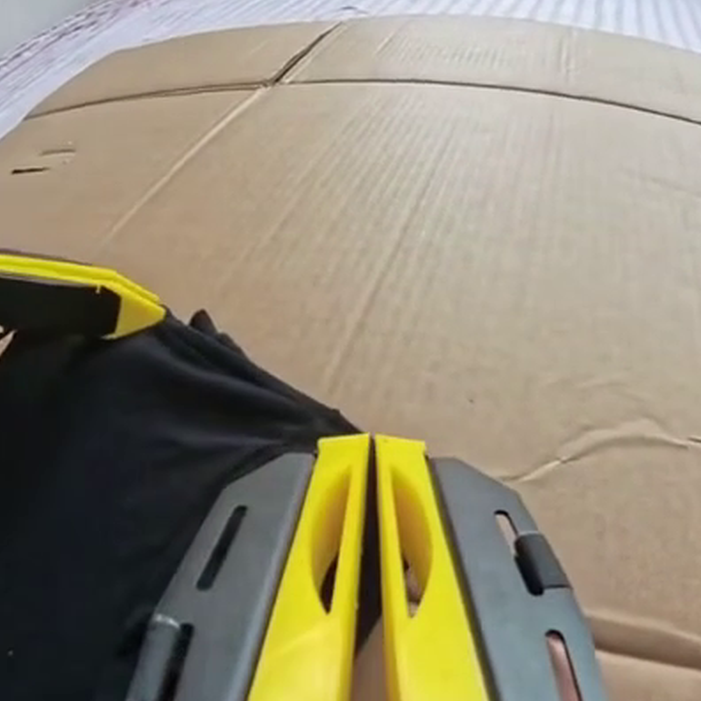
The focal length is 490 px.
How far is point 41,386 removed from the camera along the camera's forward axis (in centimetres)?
27.6

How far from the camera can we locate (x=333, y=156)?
0.443m

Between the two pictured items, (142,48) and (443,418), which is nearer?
(443,418)

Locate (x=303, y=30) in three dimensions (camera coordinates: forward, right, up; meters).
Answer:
(0.754, -0.080, 0.538)

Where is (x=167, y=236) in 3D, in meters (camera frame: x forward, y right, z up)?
(0.403, -0.153, 0.100)

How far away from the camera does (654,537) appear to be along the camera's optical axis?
190 millimetres

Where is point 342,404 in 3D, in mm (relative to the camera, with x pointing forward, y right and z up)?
(263, -4, -28)

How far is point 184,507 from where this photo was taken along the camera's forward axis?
0.678 feet

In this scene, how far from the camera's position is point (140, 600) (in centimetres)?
18.0

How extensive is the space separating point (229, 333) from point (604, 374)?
0.226 meters

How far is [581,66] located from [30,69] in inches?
52.15

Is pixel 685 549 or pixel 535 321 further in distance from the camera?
pixel 535 321

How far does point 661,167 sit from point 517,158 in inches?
5.14

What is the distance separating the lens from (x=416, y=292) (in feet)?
1.021

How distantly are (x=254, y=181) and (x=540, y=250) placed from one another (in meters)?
0.255

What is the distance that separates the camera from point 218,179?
45.0cm

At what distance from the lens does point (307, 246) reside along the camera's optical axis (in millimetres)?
359

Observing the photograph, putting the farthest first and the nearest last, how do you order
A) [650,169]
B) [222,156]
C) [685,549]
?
1. [222,156]
2. [650,169]
3. [685,549]

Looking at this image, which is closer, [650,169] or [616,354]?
[616,354]

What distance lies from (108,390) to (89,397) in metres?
0.014

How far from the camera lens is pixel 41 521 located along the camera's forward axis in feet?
0.725

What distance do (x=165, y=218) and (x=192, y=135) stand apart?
17.2 centimetres

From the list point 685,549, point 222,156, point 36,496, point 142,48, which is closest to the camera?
point 685,549
